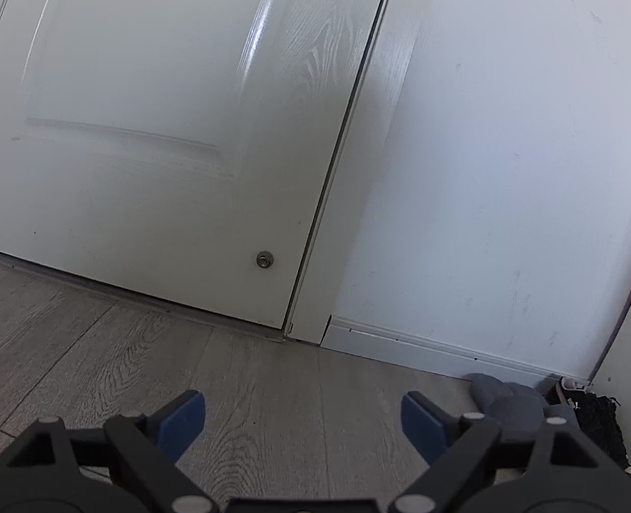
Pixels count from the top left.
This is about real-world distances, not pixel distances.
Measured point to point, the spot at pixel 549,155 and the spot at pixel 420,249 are 34 cm apart.
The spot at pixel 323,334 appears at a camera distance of 73 cm.
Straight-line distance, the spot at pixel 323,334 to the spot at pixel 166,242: 34 cm.
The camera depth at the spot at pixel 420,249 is 69 cm.
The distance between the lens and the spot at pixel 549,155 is 64 cm.
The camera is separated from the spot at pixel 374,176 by 65 cm.
